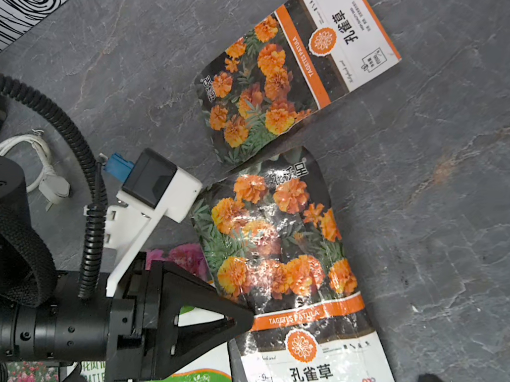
What is the depth value of the marigold packet at x=319, y=48 (mm)?
290 mm.
What is the real-world size of the marigold packet at x=319, y=48 at its longest (mm)?
174 mm.
